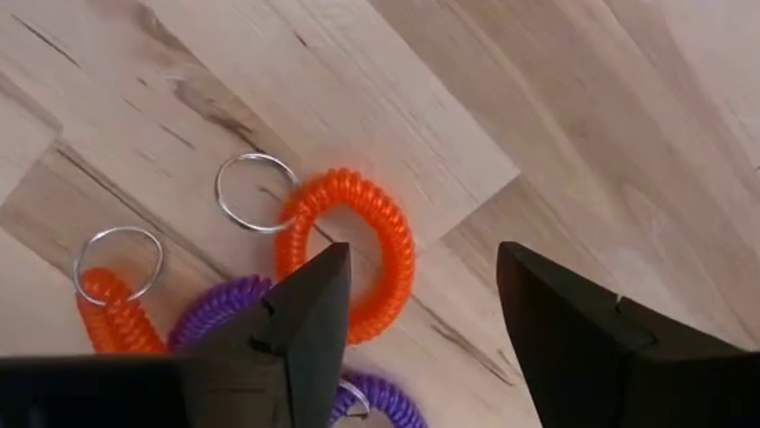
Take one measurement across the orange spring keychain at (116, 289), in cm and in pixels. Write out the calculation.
Actual size ≈ 2.2 cm
Opposite edges: (77, 291), (149, 289)
Size in the image = sqrt((149 - 77)^2 + (291 - 289)^2) = 72 px
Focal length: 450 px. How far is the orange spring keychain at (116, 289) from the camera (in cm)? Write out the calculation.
Distance = focal length * actual size / size in the image = 450 * 2.2 / 72 = 13.8 cm
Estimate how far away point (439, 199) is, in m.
0.132
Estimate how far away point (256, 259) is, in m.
0.141
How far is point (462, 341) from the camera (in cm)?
14.6
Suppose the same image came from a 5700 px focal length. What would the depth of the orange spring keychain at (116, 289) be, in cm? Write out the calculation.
Distance = focal length * actual size / size in the image = 5700 * 2.2 / 72 = 174.2 cm
